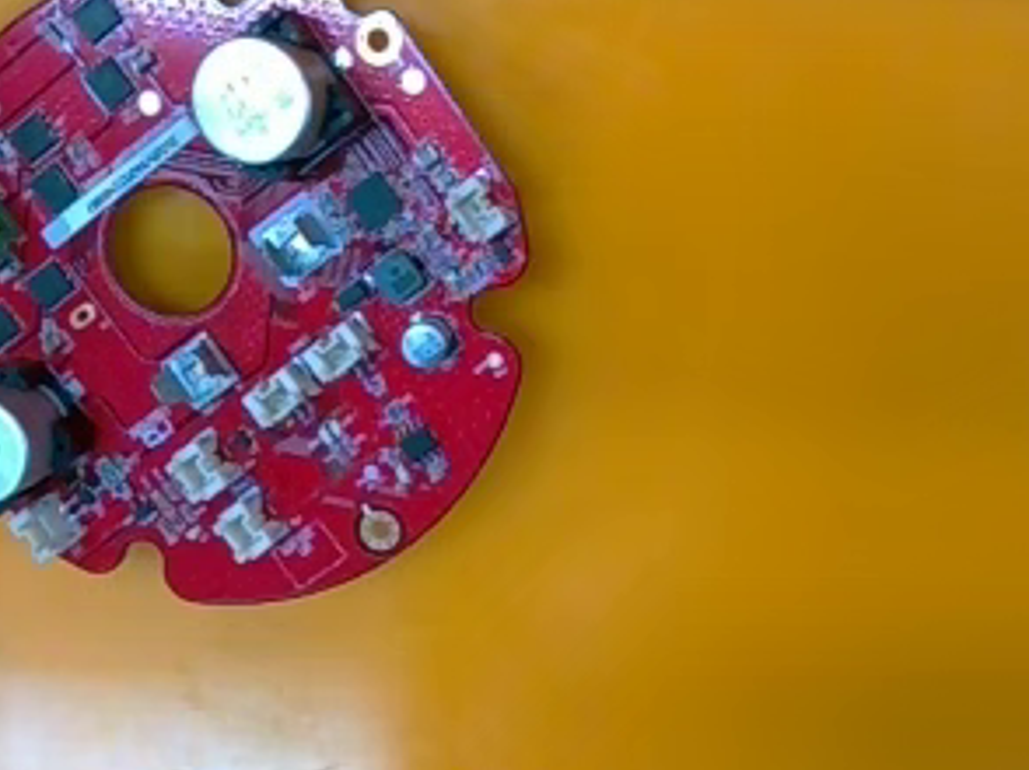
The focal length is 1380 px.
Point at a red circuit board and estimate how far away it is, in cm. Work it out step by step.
Position in the image: (365, 467)
Endpoints: (30, 10), (393, 555)
Span in the image = √((393 - 30)² + (555 - 10)²) = 655 px
True span ≈ 9.2 cm
Distance from the camera = focal length × true span / span in the image = 1380 × 9.2 / 655 = 19.4 cm
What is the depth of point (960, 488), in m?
0.22
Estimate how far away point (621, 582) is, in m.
0.23
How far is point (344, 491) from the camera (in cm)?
20.5
